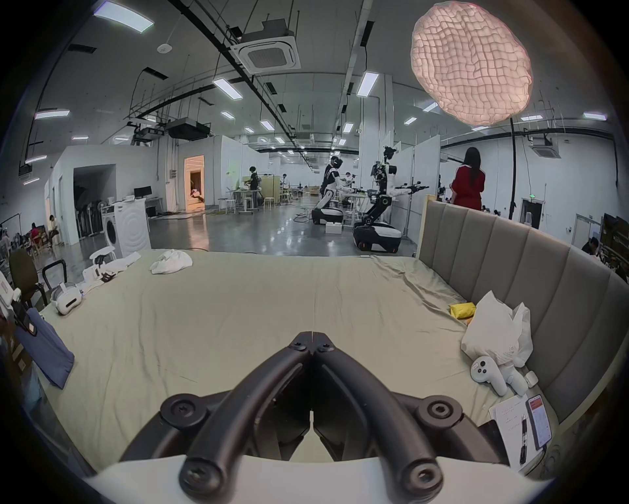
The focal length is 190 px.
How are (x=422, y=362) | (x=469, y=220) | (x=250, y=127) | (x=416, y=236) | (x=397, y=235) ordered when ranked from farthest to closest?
1. (x=250, y=127)
2. (x=416, y=236)
3. (x=397, y=235)
4. (x=469, y=220)
5. (x=422, y=362)

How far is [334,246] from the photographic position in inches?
107.76

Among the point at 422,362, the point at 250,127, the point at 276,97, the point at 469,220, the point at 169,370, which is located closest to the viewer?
the point at 169,370

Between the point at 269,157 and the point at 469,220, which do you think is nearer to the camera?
the point at 469,220

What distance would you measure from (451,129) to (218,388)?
889.8 cm

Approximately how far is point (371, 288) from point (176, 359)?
685 millimetres

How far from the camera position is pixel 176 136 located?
15.422 ft

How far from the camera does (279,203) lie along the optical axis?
6.440 metres

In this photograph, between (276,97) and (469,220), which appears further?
(276,97)

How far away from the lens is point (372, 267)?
89.0 centimetres

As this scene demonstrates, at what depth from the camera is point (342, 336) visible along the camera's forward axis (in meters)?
0.461

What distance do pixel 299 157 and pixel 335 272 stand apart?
6.616 metres

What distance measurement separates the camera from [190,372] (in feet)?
0.983

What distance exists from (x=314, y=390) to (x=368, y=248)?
2584 millimetres

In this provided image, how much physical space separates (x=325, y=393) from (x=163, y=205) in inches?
316.27

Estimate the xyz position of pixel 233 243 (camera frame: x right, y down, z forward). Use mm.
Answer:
(-1354, -152, 2928)

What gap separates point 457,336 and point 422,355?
16.0 cm

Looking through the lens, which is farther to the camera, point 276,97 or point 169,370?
point 276,97

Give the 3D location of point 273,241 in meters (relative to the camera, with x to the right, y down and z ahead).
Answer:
(-0.676, -0.188, 3.021)

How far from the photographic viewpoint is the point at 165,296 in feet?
1.802

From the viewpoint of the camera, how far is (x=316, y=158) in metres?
6.300

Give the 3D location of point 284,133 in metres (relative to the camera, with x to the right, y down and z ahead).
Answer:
(-1.160, -4.621, 6.244)

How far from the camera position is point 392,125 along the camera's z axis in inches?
185.49
